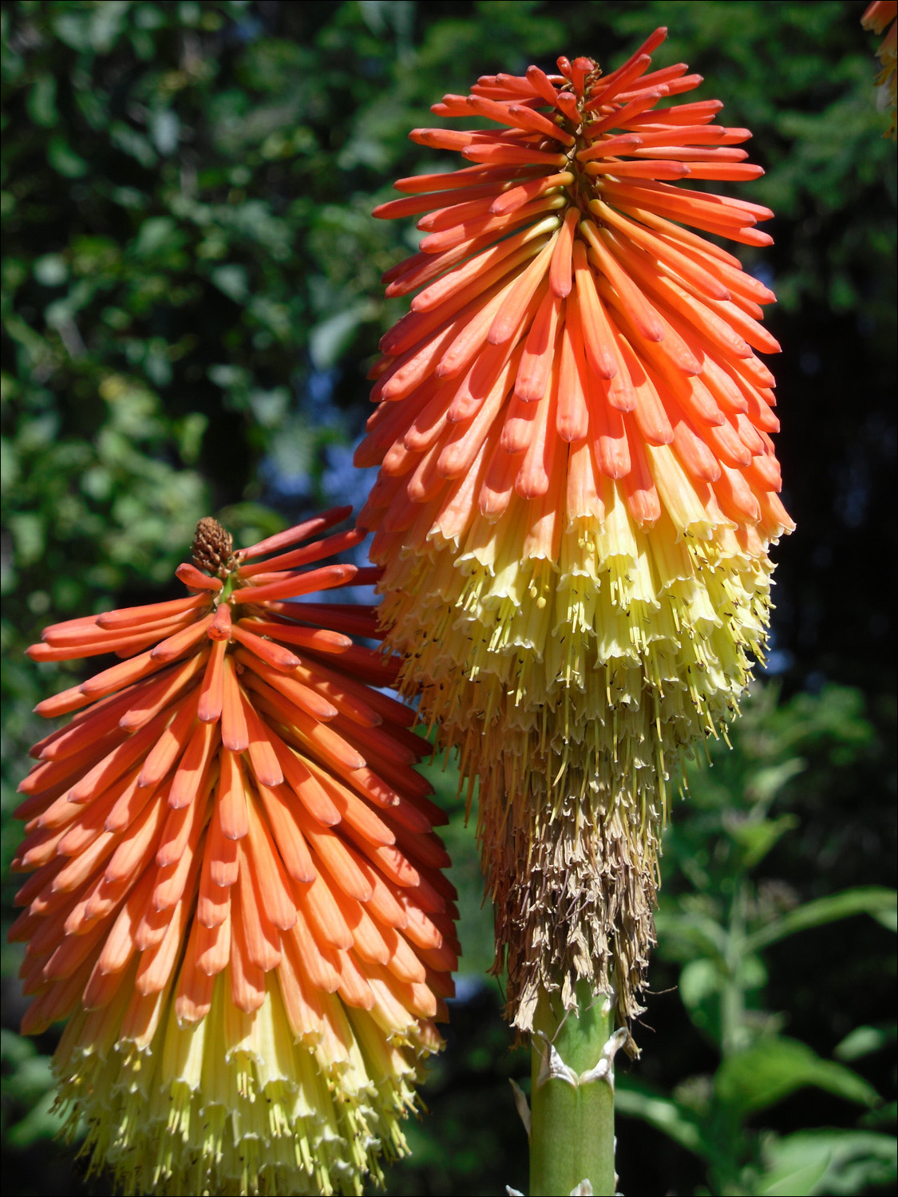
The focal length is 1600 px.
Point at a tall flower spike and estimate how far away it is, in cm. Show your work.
Position in the image: (579, 488)
Edges: (571, 1005), (586, 65)
Size in the image = √((586 - 571)² + (1005 - 65)²) = 940 px
True size ≈ 16.5 cm
Depth = focal length × true size / size in the image = 1600 × 16.5 / 940 = 28.1 cm
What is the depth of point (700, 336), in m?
0.29
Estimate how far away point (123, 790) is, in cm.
30.0
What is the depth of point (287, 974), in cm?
28.7
